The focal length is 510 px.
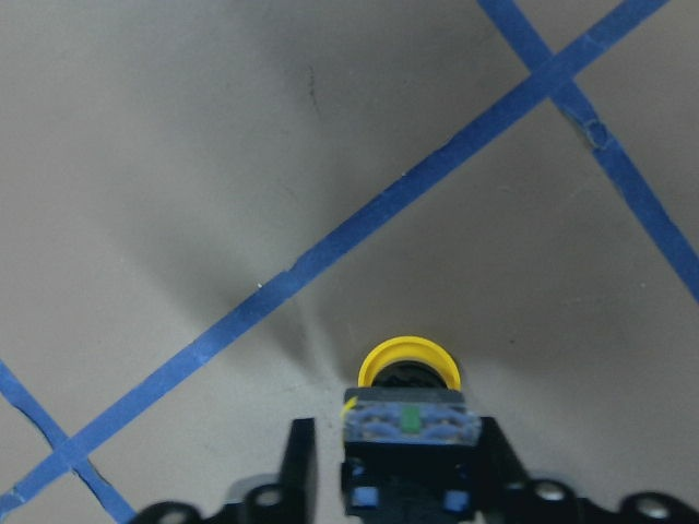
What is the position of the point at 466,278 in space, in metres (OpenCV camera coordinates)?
(0.044, 0.006, 0.194)

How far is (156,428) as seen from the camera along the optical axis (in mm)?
207

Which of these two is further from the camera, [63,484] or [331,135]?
[63,484]

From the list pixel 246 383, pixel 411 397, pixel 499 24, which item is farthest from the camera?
pixel 246 383

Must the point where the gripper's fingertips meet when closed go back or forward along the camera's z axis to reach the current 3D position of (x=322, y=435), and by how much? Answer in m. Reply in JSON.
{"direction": "forward", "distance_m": 0.045}

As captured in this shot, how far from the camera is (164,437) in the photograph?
0.21m

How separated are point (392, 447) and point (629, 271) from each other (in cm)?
11.8

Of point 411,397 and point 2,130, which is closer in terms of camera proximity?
point 411,397

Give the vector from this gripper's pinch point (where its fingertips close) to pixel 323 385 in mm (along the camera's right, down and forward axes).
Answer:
(-24, -9, 42)

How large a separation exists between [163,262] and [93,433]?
0.258ft

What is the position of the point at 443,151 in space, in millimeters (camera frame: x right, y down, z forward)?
(34, -42, 188)

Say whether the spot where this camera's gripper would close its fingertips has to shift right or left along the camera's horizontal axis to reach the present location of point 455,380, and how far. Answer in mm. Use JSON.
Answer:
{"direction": "right", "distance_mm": 27}

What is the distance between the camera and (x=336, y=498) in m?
0.21

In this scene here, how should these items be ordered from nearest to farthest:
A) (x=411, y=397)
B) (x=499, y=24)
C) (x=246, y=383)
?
(x=411, y=397) → (x=499, y=24) → (x=246, y=383)

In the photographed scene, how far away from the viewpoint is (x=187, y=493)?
21.1 cm

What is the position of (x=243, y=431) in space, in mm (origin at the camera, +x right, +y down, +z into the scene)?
(-45, 68, 206)

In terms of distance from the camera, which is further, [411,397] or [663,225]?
[663,225]

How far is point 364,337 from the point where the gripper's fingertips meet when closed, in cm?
4.9

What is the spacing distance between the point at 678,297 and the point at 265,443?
17.1 cm

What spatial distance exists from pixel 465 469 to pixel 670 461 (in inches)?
4.63

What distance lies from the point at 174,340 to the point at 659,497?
167mm

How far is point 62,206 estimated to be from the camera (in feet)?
0.64

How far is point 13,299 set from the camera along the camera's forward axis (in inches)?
7.93

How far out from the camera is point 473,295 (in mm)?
195

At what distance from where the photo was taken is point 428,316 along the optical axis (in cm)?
19.7

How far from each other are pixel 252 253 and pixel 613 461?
165 millimetres

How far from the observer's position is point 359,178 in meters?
0.19
